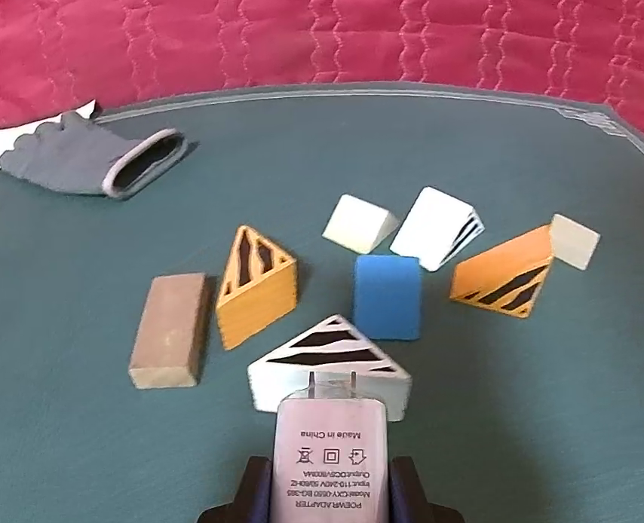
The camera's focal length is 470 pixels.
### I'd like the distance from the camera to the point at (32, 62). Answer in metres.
0.421 metres

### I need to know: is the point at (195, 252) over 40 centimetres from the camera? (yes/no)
No

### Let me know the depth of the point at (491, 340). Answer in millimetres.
208 millimetres

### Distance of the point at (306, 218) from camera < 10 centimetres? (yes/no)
No

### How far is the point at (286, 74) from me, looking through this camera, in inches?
19.4 inches

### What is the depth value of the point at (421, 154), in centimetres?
35.8 centimetres

